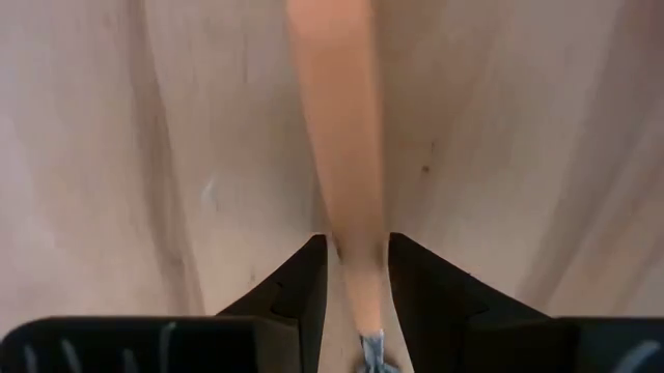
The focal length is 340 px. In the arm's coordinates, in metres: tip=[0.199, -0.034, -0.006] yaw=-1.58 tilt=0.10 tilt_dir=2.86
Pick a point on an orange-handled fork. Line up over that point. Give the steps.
Orange-handled fork: at (342, 165)
Going straight down, the gripper lands at: (361, 238)
Error right in the picture ≈ -0.006 m
Error up in the picture ≈ 0.026 m
Picture right, in the arm's axes = (cos(yaw), sin(yaw)) = (cos(-1.58), sin(-1.58)) = (-0.009, -1.000)
Picture up, in the arm's axes = (-sin(yaw), cos(yaw)) = (1.000, -0.009)
Move = error right * picture right + error up * picture up = -0.006 * (-0.009, -1.000) + 0.026 * (1.000, -0.009) = (0.026, 0.006) m
Target = tip + move = (0.199, -0.034) + (0.026, 0.006) = (0.225, -0.028) m
Length of the move = sqrt(0.026^2 + 0.006^2) = 0.027 m
Lined up already (within 0.02 m)? 0.027 >= 0.02, so no
